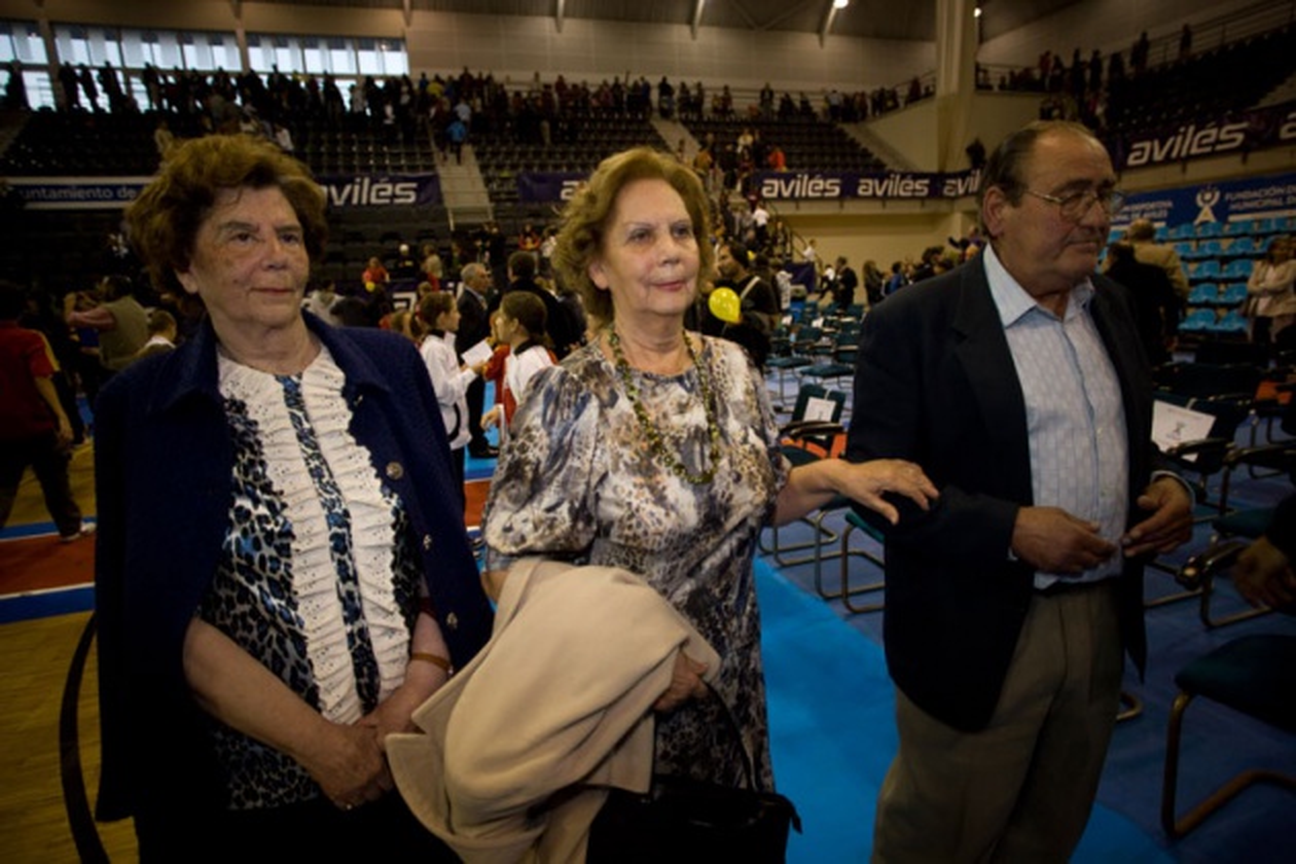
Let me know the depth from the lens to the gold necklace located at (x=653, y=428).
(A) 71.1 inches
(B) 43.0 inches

B

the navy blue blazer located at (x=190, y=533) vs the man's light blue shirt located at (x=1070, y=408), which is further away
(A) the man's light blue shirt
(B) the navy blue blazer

A

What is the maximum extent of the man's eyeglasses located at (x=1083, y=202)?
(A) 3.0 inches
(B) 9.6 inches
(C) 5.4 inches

C

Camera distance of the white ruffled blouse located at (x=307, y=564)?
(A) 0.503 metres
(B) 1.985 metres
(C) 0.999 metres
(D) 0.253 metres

C

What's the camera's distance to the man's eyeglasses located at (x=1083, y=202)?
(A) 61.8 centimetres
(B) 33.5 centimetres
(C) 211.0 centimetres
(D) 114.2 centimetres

D

